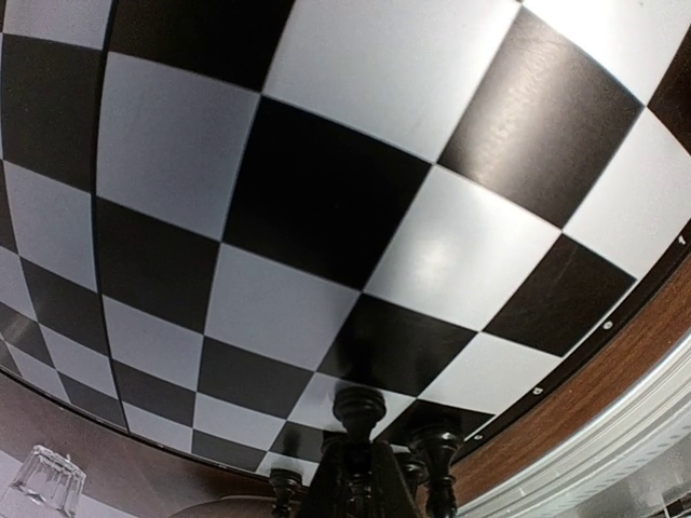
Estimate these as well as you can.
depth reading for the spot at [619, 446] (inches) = 7
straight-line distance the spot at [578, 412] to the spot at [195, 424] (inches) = 7
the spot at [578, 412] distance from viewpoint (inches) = 6
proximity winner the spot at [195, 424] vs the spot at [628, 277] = spot at [628, 277]
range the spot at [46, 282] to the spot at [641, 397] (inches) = 10
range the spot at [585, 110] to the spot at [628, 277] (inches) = 2
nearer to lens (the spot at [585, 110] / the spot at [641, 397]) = spot at [585, 110]
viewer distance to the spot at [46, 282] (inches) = 3
